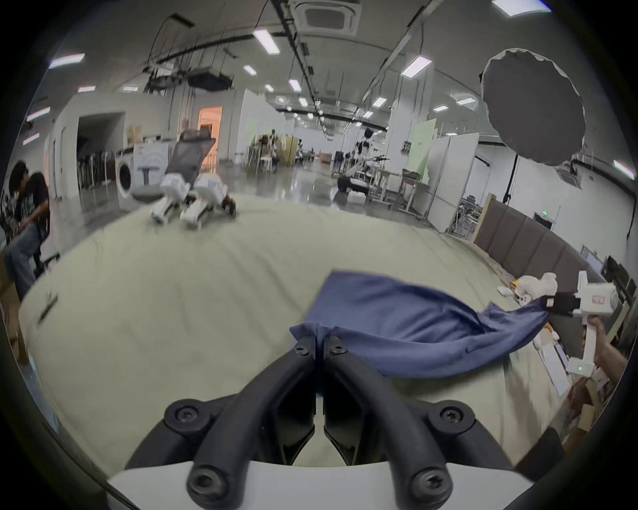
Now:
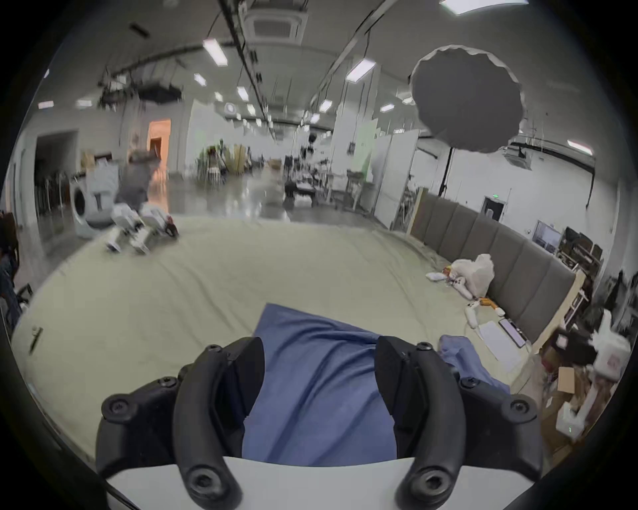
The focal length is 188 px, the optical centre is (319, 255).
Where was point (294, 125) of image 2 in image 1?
[345, 120]
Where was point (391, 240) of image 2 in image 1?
[459, 246]
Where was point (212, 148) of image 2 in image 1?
[264, 137]
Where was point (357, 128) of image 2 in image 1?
[412, 127]
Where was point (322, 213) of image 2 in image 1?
[374, 211]
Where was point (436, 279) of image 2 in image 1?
[505, 293]
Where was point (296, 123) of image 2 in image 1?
[348, 118]
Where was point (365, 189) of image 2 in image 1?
[419, 191]
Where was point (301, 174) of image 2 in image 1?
[353, 170]
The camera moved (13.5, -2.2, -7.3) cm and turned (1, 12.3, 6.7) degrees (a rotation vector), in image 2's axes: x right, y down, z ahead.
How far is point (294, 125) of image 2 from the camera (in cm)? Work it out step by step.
Match in image 1: (345, 120)
Lens distortion: too large to triangulate
Estimated depth: about 599.9 cm
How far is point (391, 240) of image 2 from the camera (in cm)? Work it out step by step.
Match in image 1: (459, 246)
Lens distortion: too large to triangulate
Estimated depth: about 110.4 cm
